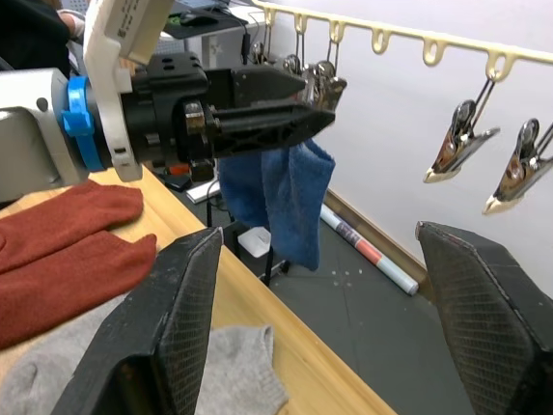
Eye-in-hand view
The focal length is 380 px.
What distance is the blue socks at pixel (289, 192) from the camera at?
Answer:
approx. 31.3 cm
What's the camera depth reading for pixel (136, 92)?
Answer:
approx. 18.3 cm
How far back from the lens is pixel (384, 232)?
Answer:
approx. 120.5 cm
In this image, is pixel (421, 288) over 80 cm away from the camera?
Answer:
yes
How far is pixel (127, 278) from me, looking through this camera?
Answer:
approx. 35.8 cm
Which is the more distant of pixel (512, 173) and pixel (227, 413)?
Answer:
pixel (227, 413)
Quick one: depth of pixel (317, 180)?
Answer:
approx. 28.3 cm
